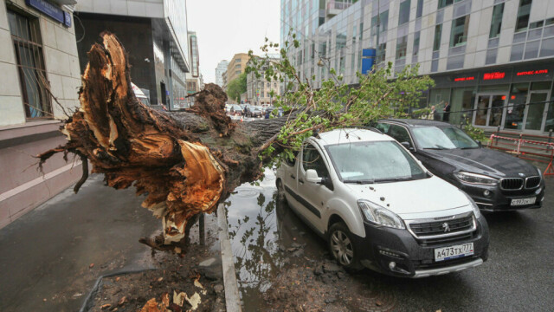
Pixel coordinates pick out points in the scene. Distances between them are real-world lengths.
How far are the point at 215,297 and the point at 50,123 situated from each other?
5.48m

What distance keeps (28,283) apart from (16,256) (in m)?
0.84

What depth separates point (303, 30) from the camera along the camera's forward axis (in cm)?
4950

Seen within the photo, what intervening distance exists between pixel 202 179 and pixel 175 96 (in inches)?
1643

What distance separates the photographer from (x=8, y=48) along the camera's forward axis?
4824mm

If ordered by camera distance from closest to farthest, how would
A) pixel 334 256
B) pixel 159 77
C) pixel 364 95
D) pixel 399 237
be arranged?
pixel 399 237 → pixel 334 256 → pixel 364 95 → pixel 159 77

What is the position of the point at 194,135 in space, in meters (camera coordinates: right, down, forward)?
(-0.79, -0.19, 2.58)

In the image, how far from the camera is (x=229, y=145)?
3.00m

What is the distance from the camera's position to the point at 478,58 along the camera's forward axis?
18781mm

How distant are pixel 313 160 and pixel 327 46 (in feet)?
126

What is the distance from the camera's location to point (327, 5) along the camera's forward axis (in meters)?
42.6

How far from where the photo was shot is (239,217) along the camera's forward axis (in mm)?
5707

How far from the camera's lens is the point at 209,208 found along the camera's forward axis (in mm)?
2238

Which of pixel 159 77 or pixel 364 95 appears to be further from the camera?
pixel 159 77

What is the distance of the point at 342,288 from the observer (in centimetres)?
337

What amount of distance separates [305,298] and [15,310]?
3033 millimetres

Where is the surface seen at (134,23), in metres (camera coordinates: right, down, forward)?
(-11.67, -10.82, 22.20)

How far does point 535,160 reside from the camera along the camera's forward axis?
972 centimetres

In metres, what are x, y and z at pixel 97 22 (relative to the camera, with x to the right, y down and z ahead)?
(-14.21, -10.58, 21.44)

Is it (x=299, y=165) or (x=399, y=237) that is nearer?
(x=399, y=237)

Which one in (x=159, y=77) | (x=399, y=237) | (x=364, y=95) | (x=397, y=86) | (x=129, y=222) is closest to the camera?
(x=399, y=237)

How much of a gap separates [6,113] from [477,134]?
1189cm

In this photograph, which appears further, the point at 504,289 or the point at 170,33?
the point at 170,33
